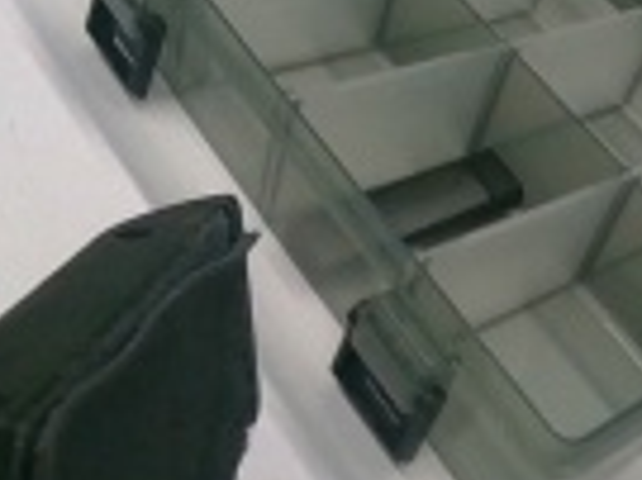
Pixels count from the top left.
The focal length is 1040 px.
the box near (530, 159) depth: 26.3 cm.
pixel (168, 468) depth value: 8.3 cm.
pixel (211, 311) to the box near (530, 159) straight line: 18.8 cm.
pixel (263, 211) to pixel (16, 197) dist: 5.4 cm.
